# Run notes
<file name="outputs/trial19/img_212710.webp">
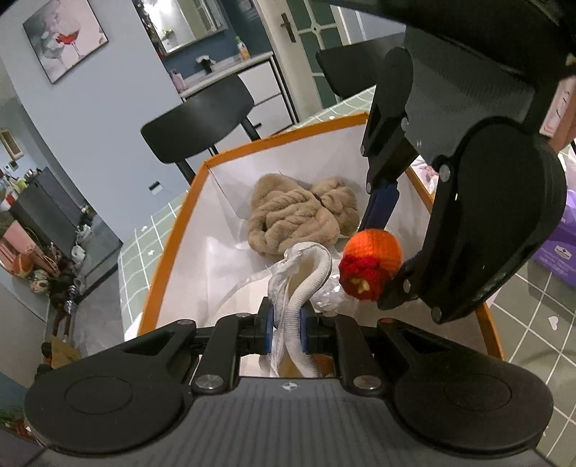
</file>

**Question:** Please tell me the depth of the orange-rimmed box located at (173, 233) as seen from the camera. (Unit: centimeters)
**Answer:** 23

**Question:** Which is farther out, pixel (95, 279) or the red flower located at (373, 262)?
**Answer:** pixel (95, 279)

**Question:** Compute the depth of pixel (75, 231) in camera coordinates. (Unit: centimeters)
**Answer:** 243

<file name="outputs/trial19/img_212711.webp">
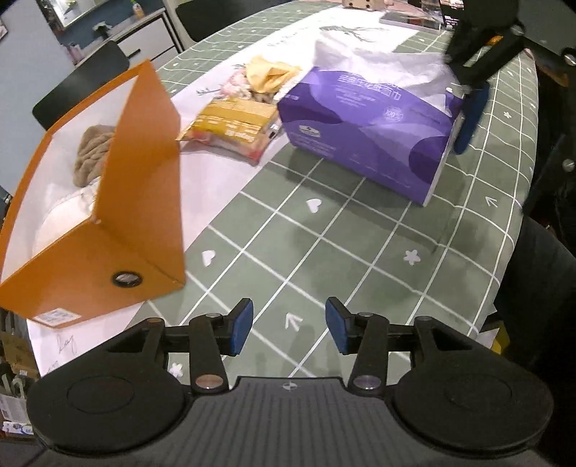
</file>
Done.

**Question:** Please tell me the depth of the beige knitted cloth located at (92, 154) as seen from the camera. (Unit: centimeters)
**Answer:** 26

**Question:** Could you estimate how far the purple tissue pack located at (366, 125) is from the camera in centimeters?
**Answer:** 17

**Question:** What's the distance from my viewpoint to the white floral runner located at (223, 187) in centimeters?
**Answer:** 24

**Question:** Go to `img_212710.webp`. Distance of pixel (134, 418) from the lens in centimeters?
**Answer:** 4

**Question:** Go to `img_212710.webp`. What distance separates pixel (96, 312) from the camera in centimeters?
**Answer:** 153

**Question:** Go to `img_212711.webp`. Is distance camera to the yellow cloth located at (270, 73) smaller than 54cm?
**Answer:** Yes

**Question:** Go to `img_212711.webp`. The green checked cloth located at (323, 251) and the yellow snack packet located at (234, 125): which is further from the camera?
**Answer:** yellow snack packet

